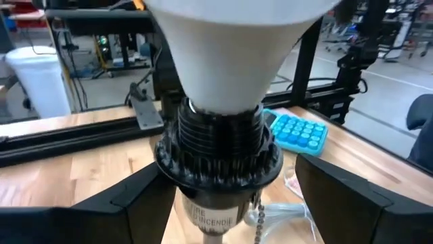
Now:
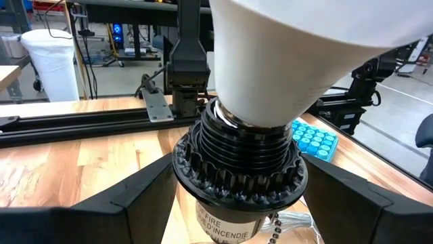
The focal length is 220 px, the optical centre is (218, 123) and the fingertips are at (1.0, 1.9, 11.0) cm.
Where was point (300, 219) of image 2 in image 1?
[294, 210]
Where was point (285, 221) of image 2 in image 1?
[279, 214]
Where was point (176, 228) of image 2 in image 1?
[174, 234]
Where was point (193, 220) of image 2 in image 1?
[190, 225]
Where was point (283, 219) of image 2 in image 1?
[277, 211]
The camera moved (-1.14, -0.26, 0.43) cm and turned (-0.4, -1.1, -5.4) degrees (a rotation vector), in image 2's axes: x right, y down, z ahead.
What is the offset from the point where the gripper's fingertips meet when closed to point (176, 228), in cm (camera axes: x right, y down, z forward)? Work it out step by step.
In image 1: (174, 234)
Lens distortion: small
Without the rotation = (174, 234) rotated by (0.4, 1.1, 5.4) degrees = (168, 227)
Disparity in x = 168 - 176 = -8 px, too small to triangulate
Depth ≈ 28.0 cm
Right of the camera = (x - centre x) · depth / focal length = (176 - 218) · 28.0 / 220 = -5.3 cm
Down from the camera = (y - centre y) · depth / focal length = (228 - 123) · 28.0 / 220 = 13.4 cm
Offset = (right, down, depth) - fingertips = (-5.3, 13.4, 28.0) - (1.0, 1.9, 11.0) = (-6.3, 11.5, 17.0) cm
Between the fingers? no
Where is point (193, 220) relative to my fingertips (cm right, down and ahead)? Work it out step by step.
In image 1: (190, 225)
Lens distortion: small
Without the rotation = (190, 225) rotated by (0.4, 1.1, 5.4) degrees = (185, 220)
Disparity in x = 185 - 193 = -8 px, too small to triangulate
Depth ≈ 29.2 cm
Right of the camera = (x - centre x) · depth / focal length = (193 - 218) · 29.2 / 220 = -3.3 cm
Down from the camera = (y - centre y) · depth / focal length = (220 - 123) · 29.2 / 220 = 12.9 cm
Offset = (right, down, depth) - fingertips = (-3.3, 12.9, 29.2) - (1.0, 1.9, 11.0) = (-4.3, 11.0, 18.2) cm
Between the fingers? no
